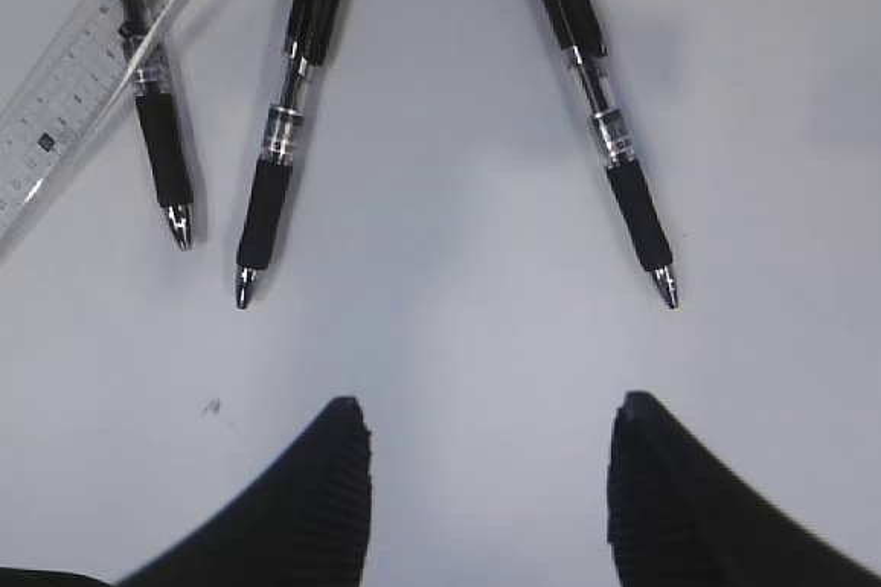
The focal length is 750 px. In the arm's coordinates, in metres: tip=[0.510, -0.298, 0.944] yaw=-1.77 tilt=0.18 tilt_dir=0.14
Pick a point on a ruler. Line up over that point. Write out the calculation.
Ruler: pixel (83, 70)
Where the gripper would land: (501, 225)
Gap right in the image: about -0.142 m
Gap up in the image: about 0.052 m
Image right, in the arm's axes = (cos(yaw), sin(yaw)) = (cos(-1.77), sin(-1.77)) = (-0.198, -0.980)
Image up, in the arm's axes = (-sin(yaw), cos(yaw)) = (0.980, -0.198)
Move = gap right * image right + gap up * image up = -0.142 * (-0.198, -0.980) + 0.052 * (0.980, -0.198) = (0.079, 0.129) m
Target = tip + move = (0.510, -0.298) + (0.079, 0.129) = (0.589, -0.169) m
Length of the move = sqrt(0.079^2 + 0.129^2) = 0.151 m
Lined up to begin with (within 0.02 m)? 0.151 >= 0.02, so no
